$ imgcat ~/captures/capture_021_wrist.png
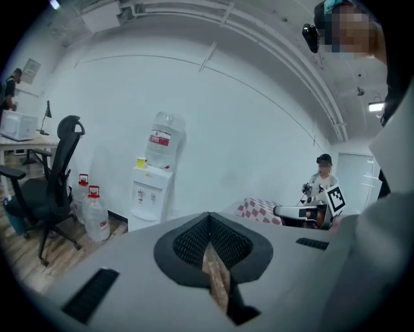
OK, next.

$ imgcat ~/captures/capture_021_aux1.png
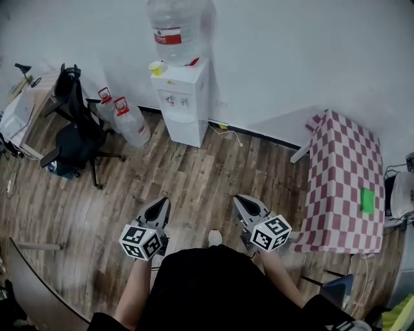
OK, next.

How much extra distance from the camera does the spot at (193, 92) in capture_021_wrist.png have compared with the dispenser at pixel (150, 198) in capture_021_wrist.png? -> approx. 20.0 cm
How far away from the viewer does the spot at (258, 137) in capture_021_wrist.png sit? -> approx. 111.6 cm
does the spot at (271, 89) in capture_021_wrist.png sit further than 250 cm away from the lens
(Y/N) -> N
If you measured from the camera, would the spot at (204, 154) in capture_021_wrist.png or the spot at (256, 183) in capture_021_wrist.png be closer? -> the spot at (204, 154) in capture_021_wrist.png
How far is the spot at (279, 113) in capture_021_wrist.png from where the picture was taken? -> approx. 116.1 cm
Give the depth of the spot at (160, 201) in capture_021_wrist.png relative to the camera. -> approx. 71.5 cm
